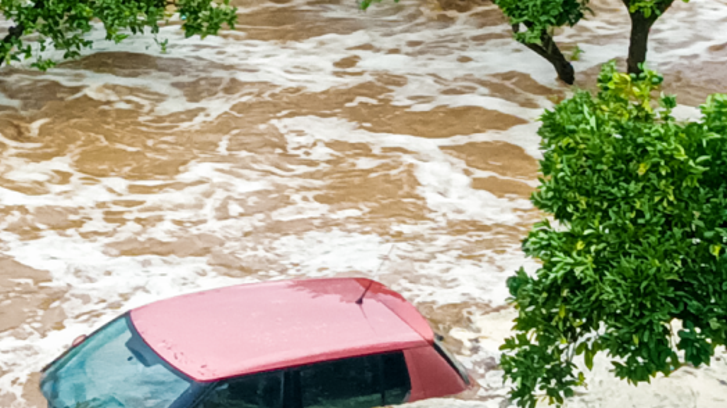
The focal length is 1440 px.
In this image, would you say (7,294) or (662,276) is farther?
(7,294)

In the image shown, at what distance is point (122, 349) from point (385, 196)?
260 inches

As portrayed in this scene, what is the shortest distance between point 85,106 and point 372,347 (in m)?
9.50

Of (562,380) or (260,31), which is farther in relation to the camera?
(260,31)

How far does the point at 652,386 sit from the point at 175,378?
12.7 ft

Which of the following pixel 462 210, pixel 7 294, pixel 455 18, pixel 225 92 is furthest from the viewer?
pixel 455 18

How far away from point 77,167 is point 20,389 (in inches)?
233

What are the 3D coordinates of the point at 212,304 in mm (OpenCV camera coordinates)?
(-1051, 702, 9987)

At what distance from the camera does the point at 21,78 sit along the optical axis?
1904cm

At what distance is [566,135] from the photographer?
8143 millimetres

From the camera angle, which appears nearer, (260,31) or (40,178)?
(40,178)

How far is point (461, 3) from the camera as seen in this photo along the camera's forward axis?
76.5 ft

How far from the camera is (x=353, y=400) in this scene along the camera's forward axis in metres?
9.76

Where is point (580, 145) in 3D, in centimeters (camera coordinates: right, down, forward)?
(119, -32, 801)

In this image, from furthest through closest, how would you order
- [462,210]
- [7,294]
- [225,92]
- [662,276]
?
[225,92]
[462,210]
[7,294]
[662,276]

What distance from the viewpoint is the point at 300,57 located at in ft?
67.4

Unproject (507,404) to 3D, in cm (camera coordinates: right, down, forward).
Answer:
(104, 146, 1059)

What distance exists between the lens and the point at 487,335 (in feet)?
39.9

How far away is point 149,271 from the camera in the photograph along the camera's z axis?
13566 millimetres

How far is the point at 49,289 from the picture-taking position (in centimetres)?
1308

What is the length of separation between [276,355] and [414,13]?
1431cm

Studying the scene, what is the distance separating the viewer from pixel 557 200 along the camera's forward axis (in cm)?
805

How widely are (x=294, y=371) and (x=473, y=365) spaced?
7.87 ft
